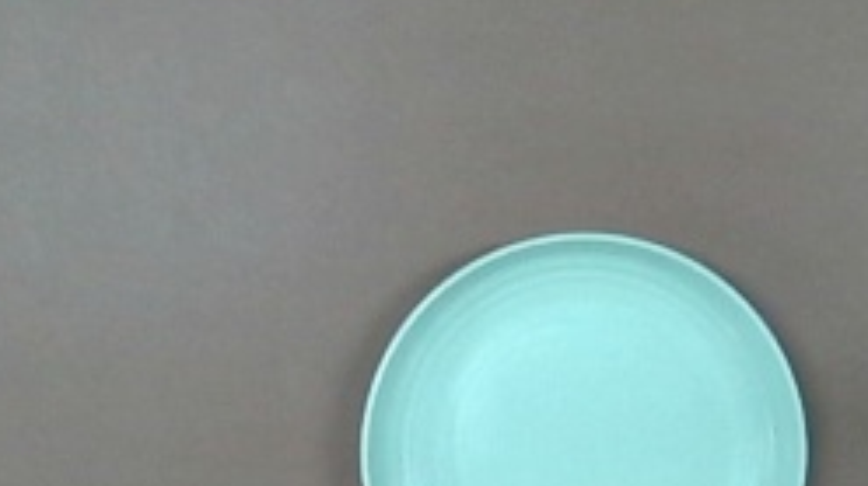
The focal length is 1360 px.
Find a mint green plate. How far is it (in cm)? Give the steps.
Location: (586, 424)
Opposite edges: (362, 452), (806, 452)
Apparent size = 806 - 362 = 444 px
True size ≈ 19.8 cm
Depth = focal length * true size / apparent size = 1360 * 19.8 / 444 = 60.6 cm
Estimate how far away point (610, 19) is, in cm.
60.9
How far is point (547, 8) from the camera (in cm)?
60.8
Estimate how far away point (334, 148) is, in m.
0.61
